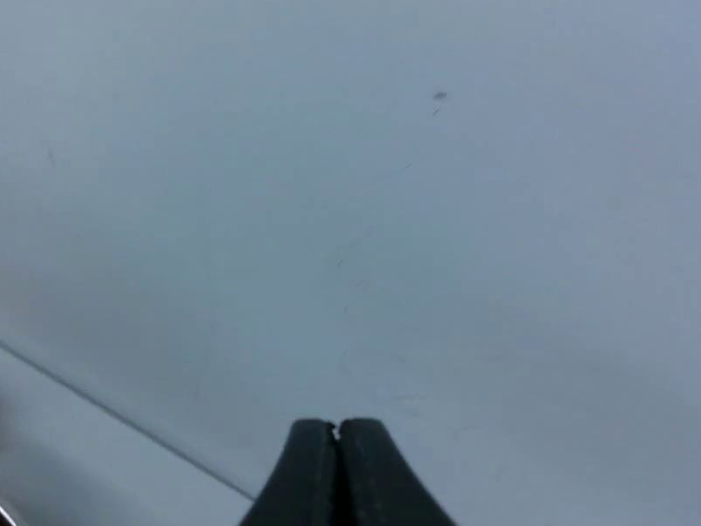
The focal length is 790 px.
> Point (x=591, y=140) and point (x=4, y=205): which one is nearer to the camera?
point (x=591, y=140)
> Of the two, point (x=107, y=156) and point (x=472, y=195), which one is farther back?
point (x=107, y=156)
> Can you tell if point (x=586, y=266) is closer to the camera than point (x=241, y=436)?
yes
> Compute the depth of point (x=538, y=164) in camera coordinates. Measure in centimetres. Number only.
35.9
> From point (x=107, y=156), how far is point (x=586, y=266), in centimetres? Number only.
29.5
